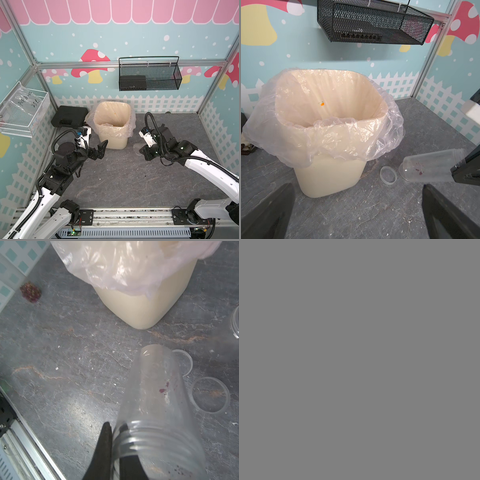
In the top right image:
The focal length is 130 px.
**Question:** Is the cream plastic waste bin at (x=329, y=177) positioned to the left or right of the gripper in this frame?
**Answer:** Relative to my fingers, the cream plastic waste bin at (x=329, y=177) is on my left.

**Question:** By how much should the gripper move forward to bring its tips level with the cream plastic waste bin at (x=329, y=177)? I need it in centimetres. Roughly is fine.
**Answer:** In the pointing direction, the distance still to close between the jaws and the cream plastic waste bin at (x=329, y=177) is 14 centimetres.

